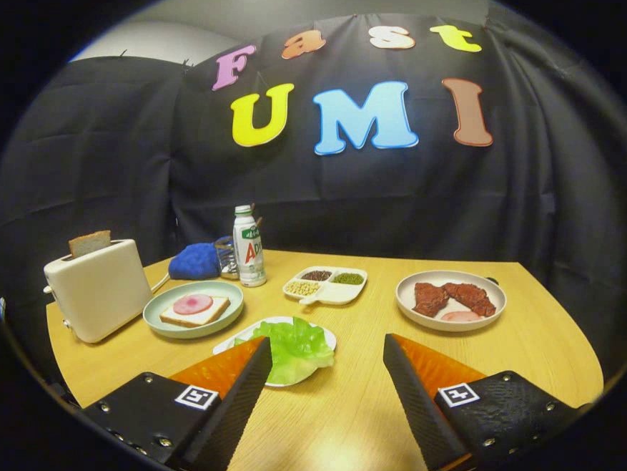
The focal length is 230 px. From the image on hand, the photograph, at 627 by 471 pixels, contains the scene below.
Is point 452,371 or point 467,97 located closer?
point 452,371

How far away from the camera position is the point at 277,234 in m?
0.867

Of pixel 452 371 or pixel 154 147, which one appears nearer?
pixel 452 371

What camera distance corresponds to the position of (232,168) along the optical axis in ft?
2.839

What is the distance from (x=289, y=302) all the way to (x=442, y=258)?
0.513 meters

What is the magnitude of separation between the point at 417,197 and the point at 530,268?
517mm

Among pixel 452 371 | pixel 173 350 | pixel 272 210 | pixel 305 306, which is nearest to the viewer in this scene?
pixel 452 371

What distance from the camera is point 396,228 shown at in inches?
27.29

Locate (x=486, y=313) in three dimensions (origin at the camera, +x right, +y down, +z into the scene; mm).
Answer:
(284, 145, 288)

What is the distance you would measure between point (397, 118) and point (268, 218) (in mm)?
593

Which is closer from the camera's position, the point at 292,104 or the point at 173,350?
the point at 173,350

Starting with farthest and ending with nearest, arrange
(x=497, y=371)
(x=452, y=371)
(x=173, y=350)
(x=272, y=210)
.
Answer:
(x=272, y=210), (x=173, y=350), (x=497, y=371), (x=452, y=371)

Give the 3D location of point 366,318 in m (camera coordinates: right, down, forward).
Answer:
(0.088, 0.161, 0.366)

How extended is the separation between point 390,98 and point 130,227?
1.272 metres

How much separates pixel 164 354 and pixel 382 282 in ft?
1.556

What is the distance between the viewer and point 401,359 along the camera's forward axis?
0.319 feet

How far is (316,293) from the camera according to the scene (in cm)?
44.6

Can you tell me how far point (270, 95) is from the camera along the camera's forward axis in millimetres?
686

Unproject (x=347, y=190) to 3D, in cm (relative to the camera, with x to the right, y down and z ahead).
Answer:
(10.5, -16.1, 71.3)

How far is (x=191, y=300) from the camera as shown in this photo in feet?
1.359

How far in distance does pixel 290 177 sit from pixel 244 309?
20.85 inches

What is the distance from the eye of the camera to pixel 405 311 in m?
0.334

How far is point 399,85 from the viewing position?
50.0cm
